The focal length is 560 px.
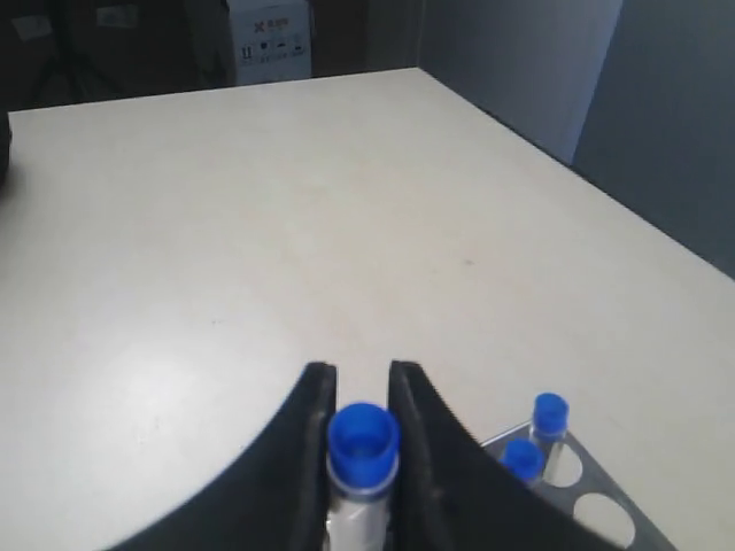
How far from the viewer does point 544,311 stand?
420 millimetres

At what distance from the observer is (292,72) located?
1.424 metres

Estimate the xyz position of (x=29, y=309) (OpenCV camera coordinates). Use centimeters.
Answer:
(-22.5, 3.8, 38.3)

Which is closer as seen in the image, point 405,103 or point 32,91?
point 405,103

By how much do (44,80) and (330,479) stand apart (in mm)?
1507

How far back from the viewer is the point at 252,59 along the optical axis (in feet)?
4.431

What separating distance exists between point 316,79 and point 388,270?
387mm

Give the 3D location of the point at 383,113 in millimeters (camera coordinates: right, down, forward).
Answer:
(20, -165, 673)

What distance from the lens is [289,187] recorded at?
1.730 ft

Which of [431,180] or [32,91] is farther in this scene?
[32,91]

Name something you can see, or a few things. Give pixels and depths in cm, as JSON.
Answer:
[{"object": "rack", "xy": [603, 512], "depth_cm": 21.1}, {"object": "blue-capped tube", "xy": [362, 440], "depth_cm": 9.1}]

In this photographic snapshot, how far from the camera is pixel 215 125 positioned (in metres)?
0.613

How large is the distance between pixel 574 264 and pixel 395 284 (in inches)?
6.08

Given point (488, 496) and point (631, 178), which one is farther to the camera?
point (631, 178)

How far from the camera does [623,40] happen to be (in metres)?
0.865

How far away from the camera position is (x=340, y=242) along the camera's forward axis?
467 mm

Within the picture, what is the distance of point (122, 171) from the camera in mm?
526

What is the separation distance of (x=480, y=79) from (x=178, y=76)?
34.47 inches
